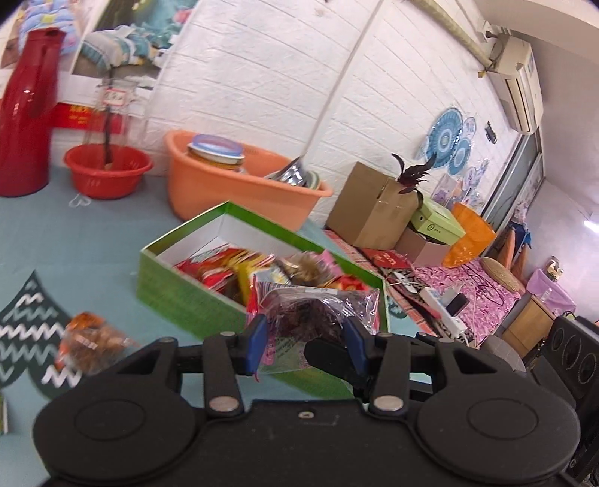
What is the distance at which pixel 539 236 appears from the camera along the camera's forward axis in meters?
2.63

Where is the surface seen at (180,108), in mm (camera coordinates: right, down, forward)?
(-270, -317, 491)

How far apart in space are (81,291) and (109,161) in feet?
0.99

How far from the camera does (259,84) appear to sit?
1.814ft

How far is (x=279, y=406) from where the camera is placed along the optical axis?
0.06m

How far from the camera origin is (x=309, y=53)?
55.6cm

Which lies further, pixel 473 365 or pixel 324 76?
pixel 324 76

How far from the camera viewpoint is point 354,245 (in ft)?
2.90

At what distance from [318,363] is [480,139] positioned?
1.62m

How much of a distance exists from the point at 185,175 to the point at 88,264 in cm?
20.2

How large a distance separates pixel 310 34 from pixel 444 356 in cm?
72.3

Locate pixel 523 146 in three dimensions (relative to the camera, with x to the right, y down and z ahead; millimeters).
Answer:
(1767, -892, 1620)

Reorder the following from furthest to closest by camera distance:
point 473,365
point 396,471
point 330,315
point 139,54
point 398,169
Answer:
point 398,169, point 139,54, point 330,315, point 473,365, point 396,471

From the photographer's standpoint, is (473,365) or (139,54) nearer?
(473,365)

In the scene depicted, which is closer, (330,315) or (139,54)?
(330,315)

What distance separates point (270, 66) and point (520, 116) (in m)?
1.52

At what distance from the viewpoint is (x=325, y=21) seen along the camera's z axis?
50.8cm

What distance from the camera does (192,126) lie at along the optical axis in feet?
1.75

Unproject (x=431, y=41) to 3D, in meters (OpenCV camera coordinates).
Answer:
(0.438, -0.750, 0.684)

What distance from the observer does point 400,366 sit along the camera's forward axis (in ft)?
0.24

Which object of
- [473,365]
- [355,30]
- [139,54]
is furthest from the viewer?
[355,30]

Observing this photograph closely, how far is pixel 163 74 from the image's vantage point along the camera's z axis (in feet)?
1.38

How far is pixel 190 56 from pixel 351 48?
423mm
